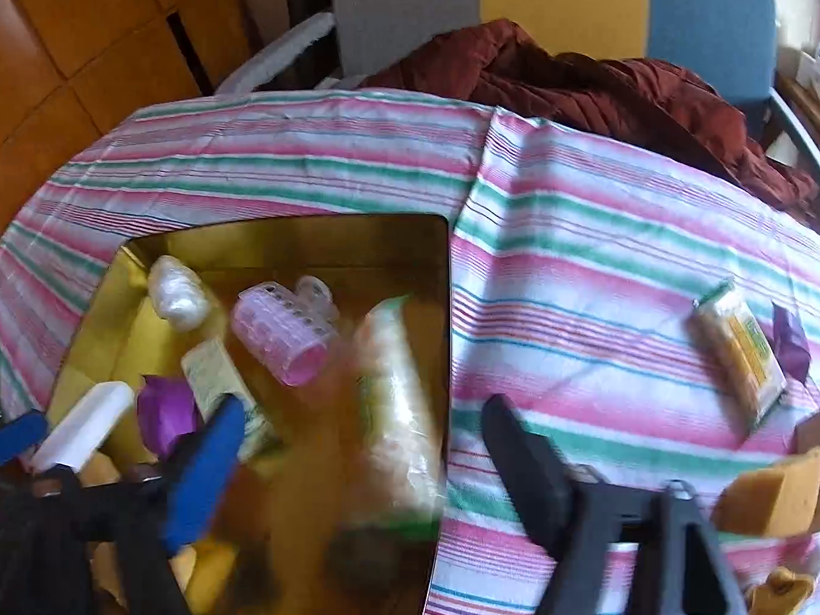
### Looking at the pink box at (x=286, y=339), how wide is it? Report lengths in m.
approx. 0.062 m

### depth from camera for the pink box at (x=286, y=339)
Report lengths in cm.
approx. 20.8 cm

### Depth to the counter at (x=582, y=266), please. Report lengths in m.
approx. 0.229 m

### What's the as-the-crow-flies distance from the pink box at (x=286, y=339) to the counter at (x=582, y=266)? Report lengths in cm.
approx. 20.5 cm

